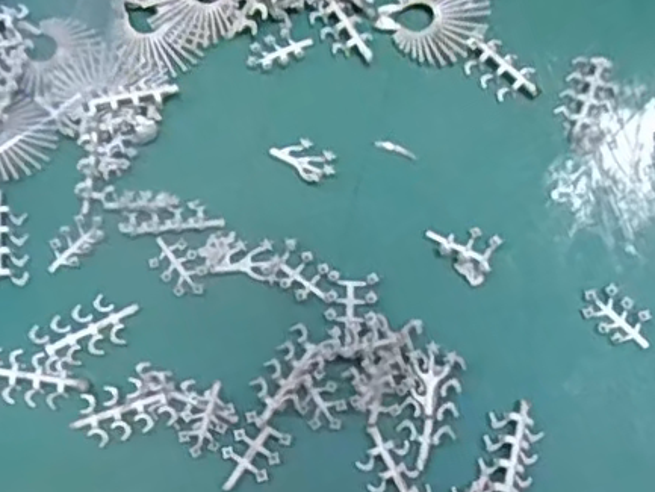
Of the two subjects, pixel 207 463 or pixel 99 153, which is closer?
pixel 207 463

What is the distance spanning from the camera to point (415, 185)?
1.165ft

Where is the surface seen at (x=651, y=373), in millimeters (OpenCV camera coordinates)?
(120, 48, 332)

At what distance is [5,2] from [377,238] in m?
0.192

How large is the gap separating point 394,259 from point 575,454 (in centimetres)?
9.9

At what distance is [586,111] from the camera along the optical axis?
0.369m

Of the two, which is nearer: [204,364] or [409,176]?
[204,364]

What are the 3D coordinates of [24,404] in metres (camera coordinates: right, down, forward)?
(-0.114, 0.060, 0.306)

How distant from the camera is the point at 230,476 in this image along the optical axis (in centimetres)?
30.0

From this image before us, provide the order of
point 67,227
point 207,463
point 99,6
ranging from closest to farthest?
point 207,463
point 67,227
point 99,6

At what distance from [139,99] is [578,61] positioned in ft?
0.613

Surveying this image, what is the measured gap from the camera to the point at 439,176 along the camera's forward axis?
358 millimetres

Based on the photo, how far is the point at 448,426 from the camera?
311 mm

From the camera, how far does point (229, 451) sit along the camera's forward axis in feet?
0.996

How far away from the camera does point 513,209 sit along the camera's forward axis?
1.167 ft

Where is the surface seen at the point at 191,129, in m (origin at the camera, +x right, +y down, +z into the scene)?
(-0.058, -0.049, 0.355)

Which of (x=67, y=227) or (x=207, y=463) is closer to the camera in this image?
(x=207, y=463)

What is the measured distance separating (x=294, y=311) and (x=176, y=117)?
0.098 meters

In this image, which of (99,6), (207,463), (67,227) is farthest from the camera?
(99,6)

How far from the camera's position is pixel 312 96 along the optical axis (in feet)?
1.198

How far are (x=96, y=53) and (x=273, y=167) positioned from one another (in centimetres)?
9.1

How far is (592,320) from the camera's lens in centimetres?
33.8

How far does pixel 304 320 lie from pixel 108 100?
0.394 ft
